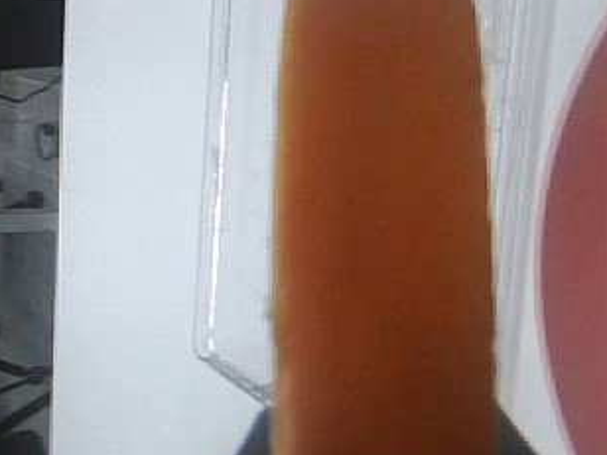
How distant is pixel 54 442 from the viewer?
732 mm

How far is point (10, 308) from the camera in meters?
3.007

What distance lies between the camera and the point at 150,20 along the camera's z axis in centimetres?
56.7

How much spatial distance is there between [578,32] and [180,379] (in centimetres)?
32.4

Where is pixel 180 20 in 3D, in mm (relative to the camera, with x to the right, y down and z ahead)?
(-66, -111, 534)

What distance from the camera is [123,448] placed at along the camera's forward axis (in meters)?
0.621

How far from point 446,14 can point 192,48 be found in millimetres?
442

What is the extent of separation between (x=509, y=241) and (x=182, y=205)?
256 mm

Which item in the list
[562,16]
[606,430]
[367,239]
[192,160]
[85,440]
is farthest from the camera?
[85,440]

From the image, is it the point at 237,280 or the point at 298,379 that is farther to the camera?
the point at 237,280

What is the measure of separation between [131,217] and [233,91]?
0.211m

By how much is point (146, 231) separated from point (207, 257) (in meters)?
0.179

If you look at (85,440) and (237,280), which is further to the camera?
(85,440)

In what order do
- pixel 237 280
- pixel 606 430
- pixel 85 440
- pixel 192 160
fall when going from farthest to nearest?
pixel 85 440 → pixel 192 160 → pixel 237 280 → pixel 606 430

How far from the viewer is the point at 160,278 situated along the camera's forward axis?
565 mm

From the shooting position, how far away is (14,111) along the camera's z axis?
9.431ft

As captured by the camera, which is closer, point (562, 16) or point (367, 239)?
point (367, 239)

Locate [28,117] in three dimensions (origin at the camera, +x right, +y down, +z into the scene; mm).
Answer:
(-757, -306, 2781)

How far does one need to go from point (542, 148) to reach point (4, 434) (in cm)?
184.5

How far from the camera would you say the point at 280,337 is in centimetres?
8.9

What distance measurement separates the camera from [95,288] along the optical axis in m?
0.654

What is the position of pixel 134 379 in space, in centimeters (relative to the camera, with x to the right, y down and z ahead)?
(-10.1, 9.1, 60.0)

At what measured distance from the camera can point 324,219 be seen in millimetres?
87
